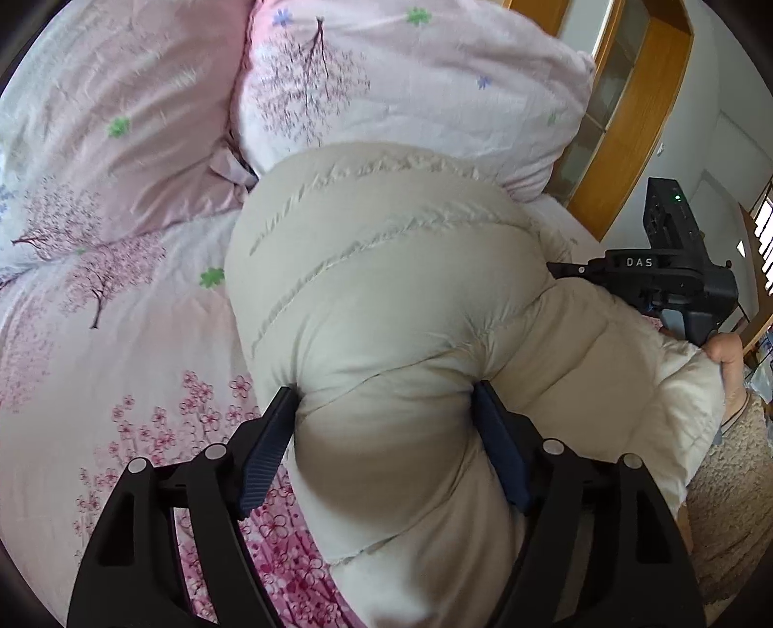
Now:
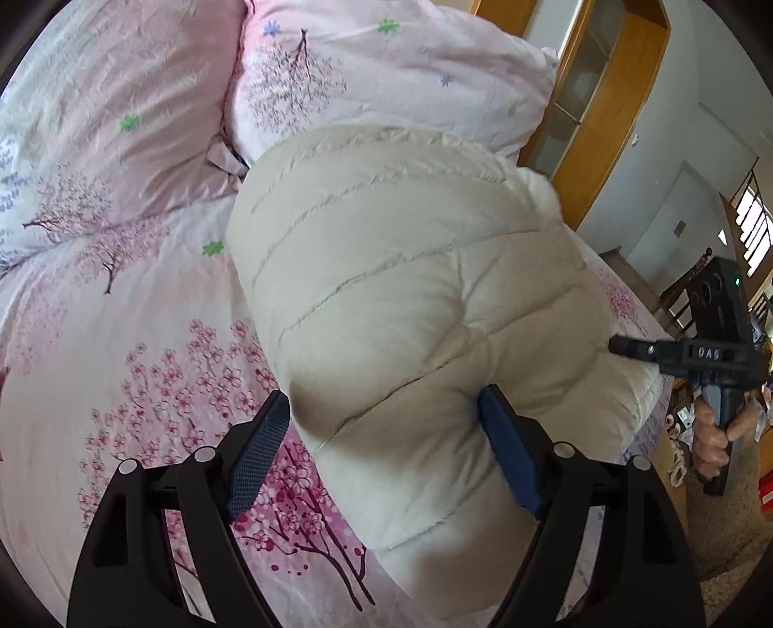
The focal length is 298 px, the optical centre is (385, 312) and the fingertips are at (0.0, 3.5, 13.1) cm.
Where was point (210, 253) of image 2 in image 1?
[209, 284]
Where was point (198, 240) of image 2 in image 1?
[195, 266]
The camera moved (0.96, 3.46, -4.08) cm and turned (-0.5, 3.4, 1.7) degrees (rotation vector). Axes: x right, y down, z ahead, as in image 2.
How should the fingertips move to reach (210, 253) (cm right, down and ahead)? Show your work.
Same point in image 1: (209, 284)
Lens distortion: too large to triangulate
Estimated depth: about 23.9 cm
Right of the camera: about -16.3 cm
Down from the camera: about -5.5 cm
From the fingertips = (right, down, depth) - fingertips = (-16.3, -5.5, 23.9) - (0.0, 3.5, 13.1) = (-16.3, -9.0, 10.8) cm
Between the fingers? no
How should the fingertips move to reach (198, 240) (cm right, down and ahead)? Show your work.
Same point in image 1: (195, 266)
Lens distortion: too large to triangulate
Estimated depth: about 24.6 cm
Right of the camera: about -18.5 cm
Down from the camera: about -7.1 cm
From the fingertips = (right, down, depth) - fingertips = (-18.5, -7.1, 24.6) - (0.0, 3.5, 13.1) = (-18.5, -10.6, 11.5) cm
Between the fingers? no
